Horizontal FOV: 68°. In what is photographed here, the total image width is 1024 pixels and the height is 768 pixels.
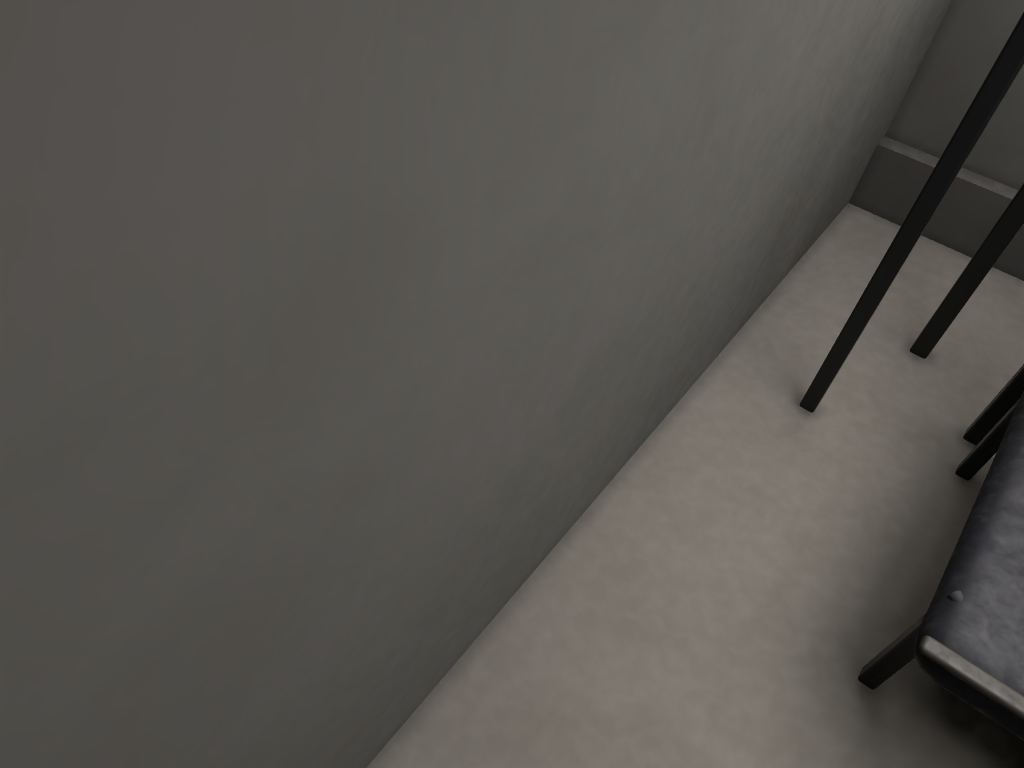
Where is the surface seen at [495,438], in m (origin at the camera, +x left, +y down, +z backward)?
(0.027, 0.090, -1.244)

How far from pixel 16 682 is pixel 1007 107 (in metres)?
3.257

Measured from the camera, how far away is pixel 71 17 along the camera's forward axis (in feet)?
1.309

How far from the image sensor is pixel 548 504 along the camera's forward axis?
5.760 ft

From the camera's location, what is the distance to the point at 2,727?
644 millimetres

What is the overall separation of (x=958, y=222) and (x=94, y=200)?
3.244 metres

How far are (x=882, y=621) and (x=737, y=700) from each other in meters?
0.475

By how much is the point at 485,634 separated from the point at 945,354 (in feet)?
6.221

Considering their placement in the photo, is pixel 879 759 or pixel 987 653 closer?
pixel 987 653

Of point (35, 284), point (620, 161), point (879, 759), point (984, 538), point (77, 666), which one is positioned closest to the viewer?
point (35, 284)

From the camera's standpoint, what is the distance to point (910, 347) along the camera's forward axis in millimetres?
2653

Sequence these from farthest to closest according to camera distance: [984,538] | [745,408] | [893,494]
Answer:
1. [745,408]
2. [893,494]
3. [984,538]

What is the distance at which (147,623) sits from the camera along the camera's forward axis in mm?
734

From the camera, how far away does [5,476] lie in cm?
51.5

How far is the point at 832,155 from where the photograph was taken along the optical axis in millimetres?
2343

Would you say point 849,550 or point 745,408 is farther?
point 745,408

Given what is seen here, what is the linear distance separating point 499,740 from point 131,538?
1306mm

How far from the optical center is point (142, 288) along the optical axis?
52.5cm

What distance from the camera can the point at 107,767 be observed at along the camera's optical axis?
0.811 m

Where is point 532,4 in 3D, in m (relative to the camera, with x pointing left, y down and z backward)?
(-0.019, -0.358, -0.714)

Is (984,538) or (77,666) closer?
(77,666)

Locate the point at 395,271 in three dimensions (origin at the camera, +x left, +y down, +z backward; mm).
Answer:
(117, -113, -762)

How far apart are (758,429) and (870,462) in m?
0.343
